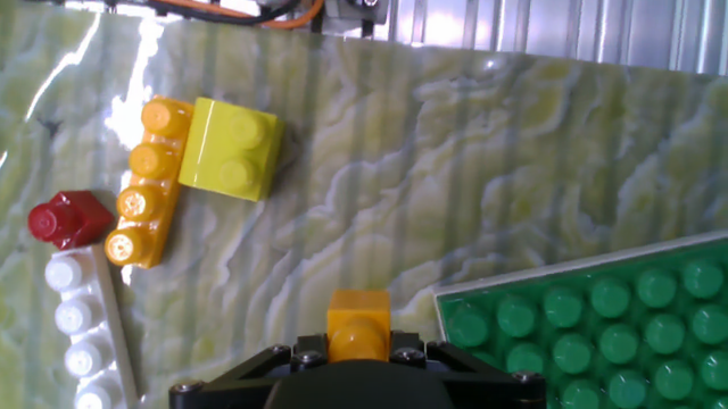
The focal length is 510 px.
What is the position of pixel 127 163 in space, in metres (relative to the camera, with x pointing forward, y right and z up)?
(0.402, -0.187, 0.029)

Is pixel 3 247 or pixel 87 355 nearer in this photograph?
pixel 87 355

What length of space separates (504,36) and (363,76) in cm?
11.4

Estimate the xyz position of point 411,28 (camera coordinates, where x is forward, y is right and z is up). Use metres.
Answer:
(0.401, 0.034, 0.133)

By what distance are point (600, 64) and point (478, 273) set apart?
0.618 feet

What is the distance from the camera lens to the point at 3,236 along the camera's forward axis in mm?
404

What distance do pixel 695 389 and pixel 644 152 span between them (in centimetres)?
17.4

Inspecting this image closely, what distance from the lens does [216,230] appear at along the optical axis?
0.41 m

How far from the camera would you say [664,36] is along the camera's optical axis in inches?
15.82

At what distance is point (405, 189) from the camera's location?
40.4 cm

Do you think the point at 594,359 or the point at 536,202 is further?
the point at 536,202

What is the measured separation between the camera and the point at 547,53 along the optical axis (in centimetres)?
40.2

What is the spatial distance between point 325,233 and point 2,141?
26.1cm

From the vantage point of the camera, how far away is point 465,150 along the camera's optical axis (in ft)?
1.32

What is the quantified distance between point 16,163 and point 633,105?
482 mm

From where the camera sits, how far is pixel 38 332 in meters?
0.41

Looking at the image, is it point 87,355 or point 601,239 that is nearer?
point 87,355

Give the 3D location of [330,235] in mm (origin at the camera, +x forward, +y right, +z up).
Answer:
(406, -29, -29)

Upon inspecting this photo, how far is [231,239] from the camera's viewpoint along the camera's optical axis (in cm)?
40.6

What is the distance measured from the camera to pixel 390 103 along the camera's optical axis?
1.318ft

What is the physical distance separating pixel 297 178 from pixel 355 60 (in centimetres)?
10.3
